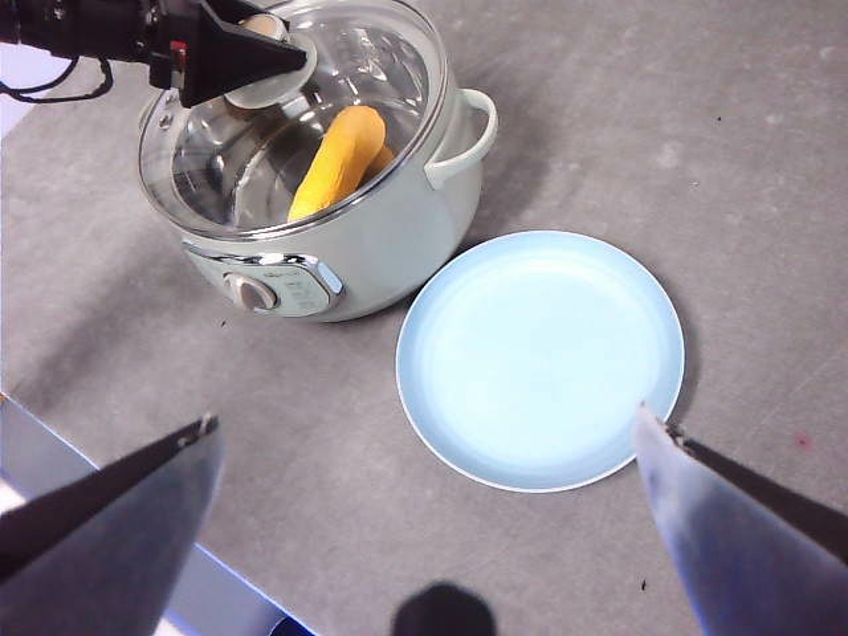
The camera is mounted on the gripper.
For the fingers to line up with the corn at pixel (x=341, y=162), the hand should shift 7 centimetres left.
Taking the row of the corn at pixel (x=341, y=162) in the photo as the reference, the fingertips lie below it.
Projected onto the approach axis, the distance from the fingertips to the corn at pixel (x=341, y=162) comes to 35 centimetres.
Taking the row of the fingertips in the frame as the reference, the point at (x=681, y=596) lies below it.
